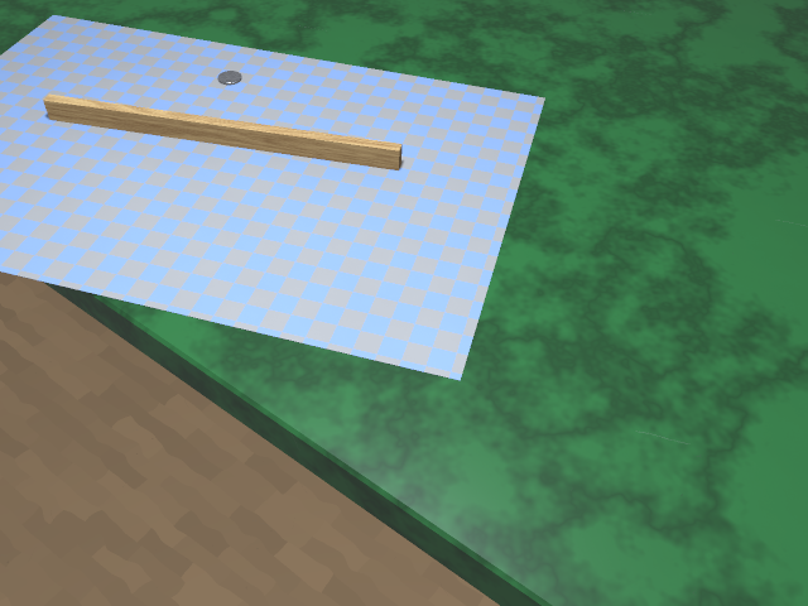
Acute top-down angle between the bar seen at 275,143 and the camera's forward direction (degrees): 79 degrees
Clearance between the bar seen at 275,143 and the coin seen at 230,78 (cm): 6.9 cm
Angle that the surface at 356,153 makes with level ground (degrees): 90 degrees
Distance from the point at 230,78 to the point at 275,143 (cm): 10.7 cm
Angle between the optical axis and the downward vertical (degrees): 44 degrees
